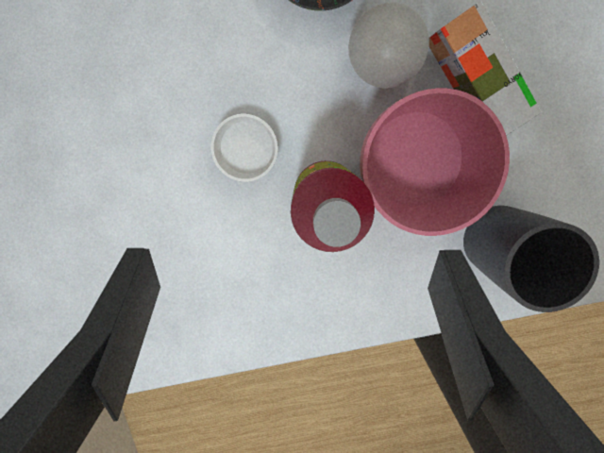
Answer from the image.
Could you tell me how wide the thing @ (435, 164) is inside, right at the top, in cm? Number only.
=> 11.2
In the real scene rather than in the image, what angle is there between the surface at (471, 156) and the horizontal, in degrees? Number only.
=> 72
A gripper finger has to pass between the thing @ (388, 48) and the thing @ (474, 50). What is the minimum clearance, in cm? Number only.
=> 0.8
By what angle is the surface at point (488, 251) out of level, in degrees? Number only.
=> 89
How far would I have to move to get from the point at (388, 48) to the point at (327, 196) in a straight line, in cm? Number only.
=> 13.4
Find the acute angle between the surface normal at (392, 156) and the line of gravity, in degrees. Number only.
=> 0
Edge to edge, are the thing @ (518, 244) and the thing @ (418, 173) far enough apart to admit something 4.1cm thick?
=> No
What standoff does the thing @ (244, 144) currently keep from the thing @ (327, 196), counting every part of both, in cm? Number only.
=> 2.6
